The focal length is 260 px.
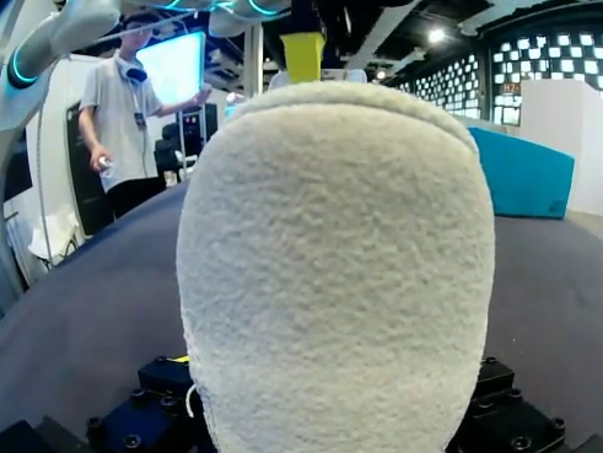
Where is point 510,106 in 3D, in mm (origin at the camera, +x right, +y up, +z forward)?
(4688, 3012, 4068)

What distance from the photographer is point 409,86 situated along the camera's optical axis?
6.176m

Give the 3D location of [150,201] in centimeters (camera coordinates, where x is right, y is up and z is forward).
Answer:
(-36.1, 6.6, 54.2)

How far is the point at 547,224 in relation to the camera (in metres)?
0.307

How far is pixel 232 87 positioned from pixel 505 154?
23.397 ft

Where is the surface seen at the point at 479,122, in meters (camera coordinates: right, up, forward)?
(4.370, 2.804, 5.030)

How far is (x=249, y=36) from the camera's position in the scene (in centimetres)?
495.7

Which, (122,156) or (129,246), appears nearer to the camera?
(129,246)

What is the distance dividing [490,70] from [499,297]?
7301mm

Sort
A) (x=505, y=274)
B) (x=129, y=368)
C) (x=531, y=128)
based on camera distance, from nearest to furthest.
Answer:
(x=129, y=368)
(x=505, y=274)
(x=531, y=128)

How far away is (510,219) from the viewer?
12.87 inches

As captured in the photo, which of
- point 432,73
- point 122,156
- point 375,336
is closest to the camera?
point 375,336

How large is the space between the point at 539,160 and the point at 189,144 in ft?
15.044

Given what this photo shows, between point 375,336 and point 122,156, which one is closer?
point 375,336

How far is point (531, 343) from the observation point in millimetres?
108

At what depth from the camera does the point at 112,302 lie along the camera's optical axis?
0.601 ft

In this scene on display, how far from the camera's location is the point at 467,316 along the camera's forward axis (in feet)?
0.146

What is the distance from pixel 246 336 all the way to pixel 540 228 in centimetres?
46.5

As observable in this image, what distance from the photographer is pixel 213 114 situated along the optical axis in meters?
4.291

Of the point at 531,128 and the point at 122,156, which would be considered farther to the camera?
the point at 531,128

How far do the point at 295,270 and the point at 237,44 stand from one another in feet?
23.456

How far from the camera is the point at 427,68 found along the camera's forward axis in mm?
5715

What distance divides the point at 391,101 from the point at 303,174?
0.025 meters
